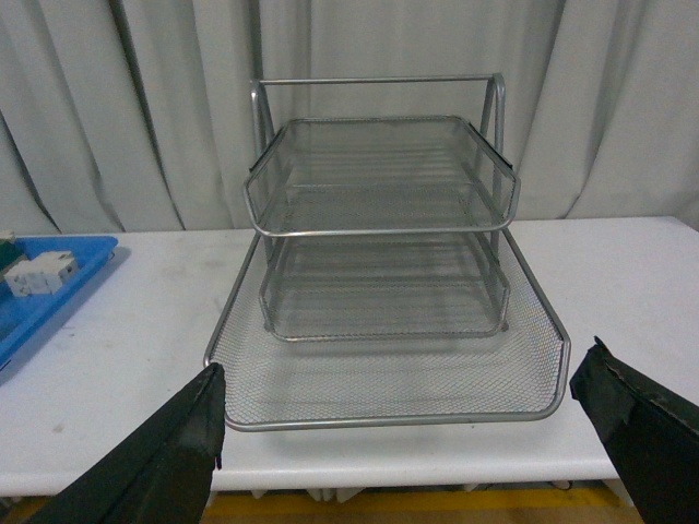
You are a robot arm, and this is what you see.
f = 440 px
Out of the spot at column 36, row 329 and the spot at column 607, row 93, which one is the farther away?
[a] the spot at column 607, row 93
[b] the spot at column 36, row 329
[a]
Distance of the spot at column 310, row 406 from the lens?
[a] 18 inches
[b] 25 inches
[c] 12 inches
[c]
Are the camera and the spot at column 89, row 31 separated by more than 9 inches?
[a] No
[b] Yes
[b]
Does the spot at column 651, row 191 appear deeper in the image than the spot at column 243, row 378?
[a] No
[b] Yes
[b]
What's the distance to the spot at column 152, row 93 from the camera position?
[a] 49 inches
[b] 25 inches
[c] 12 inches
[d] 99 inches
[b]
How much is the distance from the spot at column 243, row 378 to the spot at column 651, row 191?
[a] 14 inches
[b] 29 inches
[b]
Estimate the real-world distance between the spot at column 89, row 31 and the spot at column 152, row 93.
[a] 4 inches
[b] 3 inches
[a]
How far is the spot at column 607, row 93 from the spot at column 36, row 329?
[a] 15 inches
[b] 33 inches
[b]
